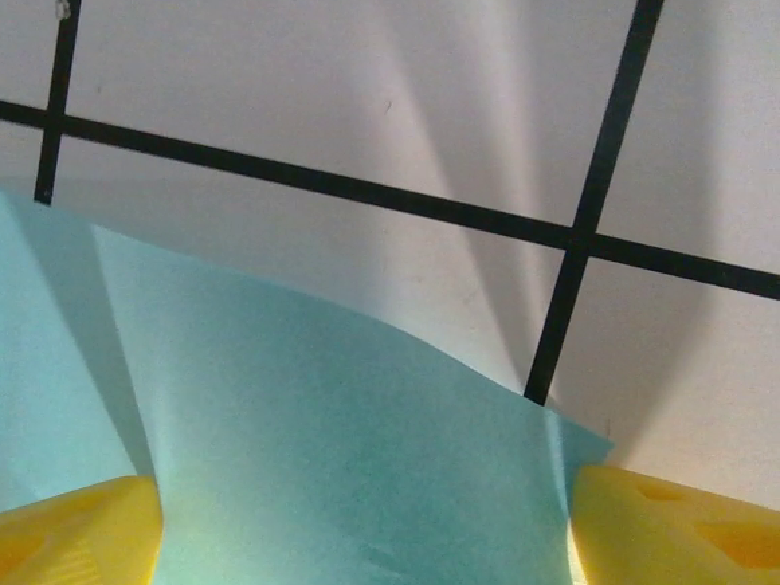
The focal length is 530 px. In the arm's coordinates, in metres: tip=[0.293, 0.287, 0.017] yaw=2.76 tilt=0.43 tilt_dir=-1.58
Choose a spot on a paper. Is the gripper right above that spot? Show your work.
Paper: pixel (348, 474)
Where the gripper would land: (363, 495)
Error right in the picture ≈ -0.003 m
Error up in the picture ≈ 0.004 m
Picture right, in the arm's axes = (cos(yaw), sin(yaw)) = (cos(2.76), sin(2.76)) = (-0.928, 0.372)
Picture up, in the arm's axes = (-sin(yaw), cos(yaw)) = (-0.372, -0.928)
Move = error right · picture right + error up · picture up = -0.003 · (-0.928, 0.372) + 0.004 · (-0.372, -0.928) = (0.001, -0.005) m
New position = tip + move = (0.293, 0.287) + (0.001, -0.005) = (0.294, 0.282) m
Distance to move = √(0.001² + (-0.005)²) = 0.005 m
Lined up (within 0.02 m)? 0.005 < 0.02, so yes
